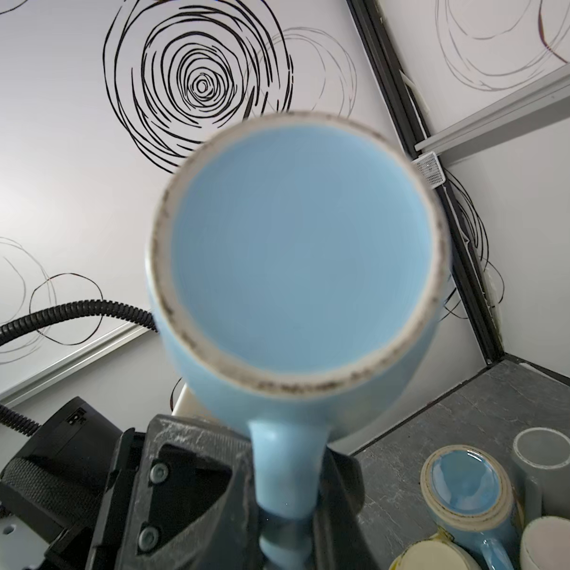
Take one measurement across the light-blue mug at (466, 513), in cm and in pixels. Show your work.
Actual size ≈ 7.7 cm
Edges: (438, 527), (513, 491)
Size in pixels = sqrt((513 - 438)^2 + (527 - 491)^2) = 83 px
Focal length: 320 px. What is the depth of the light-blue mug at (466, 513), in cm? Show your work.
Distance from the camera = focal length * actual size / size in pixels = 320 * 7.7 / 83 = 29.7 cm
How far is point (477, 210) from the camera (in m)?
0.595
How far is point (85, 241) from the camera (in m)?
0.544
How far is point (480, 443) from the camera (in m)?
0.493
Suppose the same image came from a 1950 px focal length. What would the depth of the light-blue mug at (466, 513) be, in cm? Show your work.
Distance from the camera = focal length * actual size / size in pixels = 1950 * 7.7 / 83 = 180.9 cm
